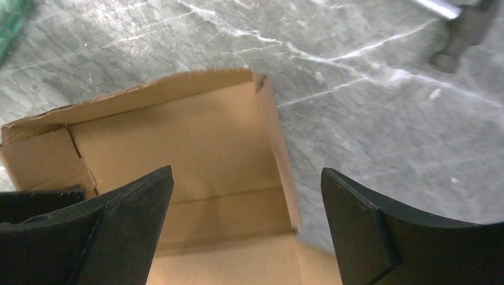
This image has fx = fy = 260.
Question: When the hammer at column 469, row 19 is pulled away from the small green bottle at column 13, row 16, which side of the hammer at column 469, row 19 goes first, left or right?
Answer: Right.

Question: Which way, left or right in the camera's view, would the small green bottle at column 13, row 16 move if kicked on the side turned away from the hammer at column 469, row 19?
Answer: Right.

